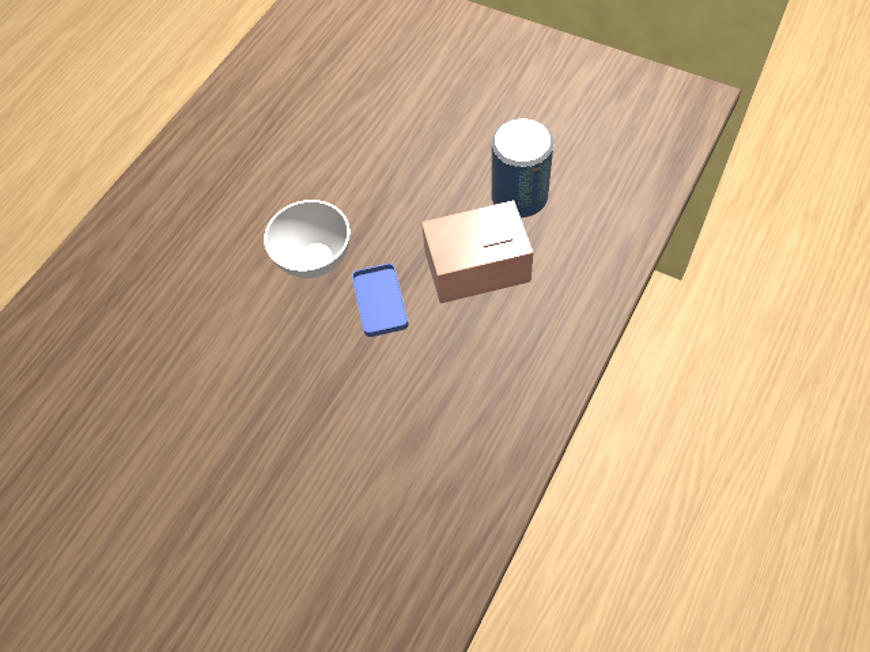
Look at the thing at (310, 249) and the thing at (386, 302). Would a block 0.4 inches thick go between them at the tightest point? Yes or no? yes
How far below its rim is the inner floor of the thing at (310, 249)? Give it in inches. roughly 2.0 inches
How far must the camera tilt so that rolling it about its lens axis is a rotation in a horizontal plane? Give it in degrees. roughly 29°
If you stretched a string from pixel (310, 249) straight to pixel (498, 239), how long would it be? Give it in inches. roughly 9.7 inches
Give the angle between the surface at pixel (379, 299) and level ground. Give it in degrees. roughly 0°
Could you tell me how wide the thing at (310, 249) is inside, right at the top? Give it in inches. roughly 3.9 inches
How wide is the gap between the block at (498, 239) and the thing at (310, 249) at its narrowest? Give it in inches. roughly 3.4 inches
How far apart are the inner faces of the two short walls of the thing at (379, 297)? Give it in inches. roughly 3.4 inches
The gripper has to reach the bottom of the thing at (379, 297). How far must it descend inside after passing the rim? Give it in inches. roughly 0.4 inches
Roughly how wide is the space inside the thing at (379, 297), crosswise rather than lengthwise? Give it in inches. roughly 2.0 inches
